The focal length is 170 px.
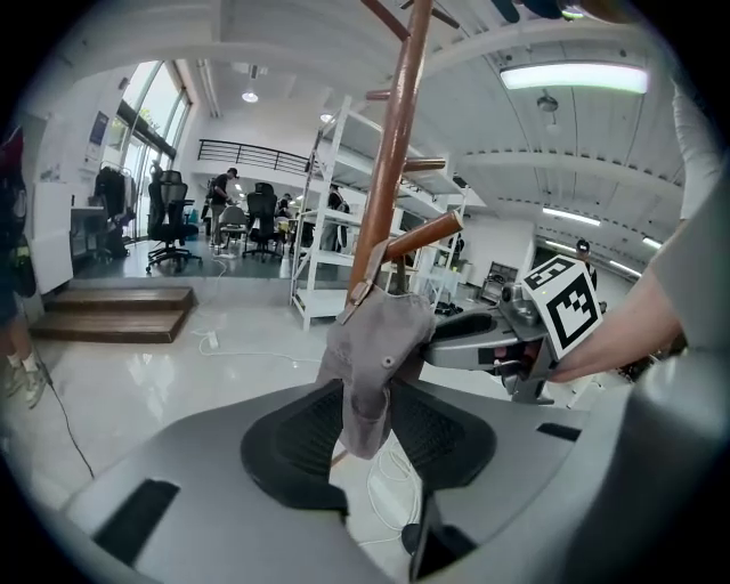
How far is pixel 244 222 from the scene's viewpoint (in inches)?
88.88

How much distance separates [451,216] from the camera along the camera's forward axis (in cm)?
11.0

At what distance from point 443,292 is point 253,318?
2.981 meters

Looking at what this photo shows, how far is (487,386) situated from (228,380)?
6.543 ft

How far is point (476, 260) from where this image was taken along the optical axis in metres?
4.845

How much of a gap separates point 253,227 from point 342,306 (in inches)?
72.52

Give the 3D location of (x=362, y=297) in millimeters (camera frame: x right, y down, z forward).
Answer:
(-4, 4, 165)

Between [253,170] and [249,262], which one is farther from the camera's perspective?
[253,170]

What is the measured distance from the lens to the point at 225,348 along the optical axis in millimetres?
986

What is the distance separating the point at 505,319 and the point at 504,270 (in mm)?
5731

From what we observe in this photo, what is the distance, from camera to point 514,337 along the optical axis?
0.134 metres

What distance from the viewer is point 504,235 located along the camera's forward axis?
13.567ft

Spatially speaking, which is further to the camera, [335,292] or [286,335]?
[335,292]

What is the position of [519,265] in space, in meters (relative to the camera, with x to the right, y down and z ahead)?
(4.427, -0.813, 3.954)

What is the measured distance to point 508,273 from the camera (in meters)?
4.195

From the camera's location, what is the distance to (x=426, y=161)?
0.181 meters

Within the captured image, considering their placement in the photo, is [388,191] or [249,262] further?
[249,262]

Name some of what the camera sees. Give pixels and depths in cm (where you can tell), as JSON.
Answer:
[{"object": "reddish-brown wooden coat stand", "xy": [394, 172], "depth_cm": 15.1}, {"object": "grey fabric cap", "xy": [371, 366]}]
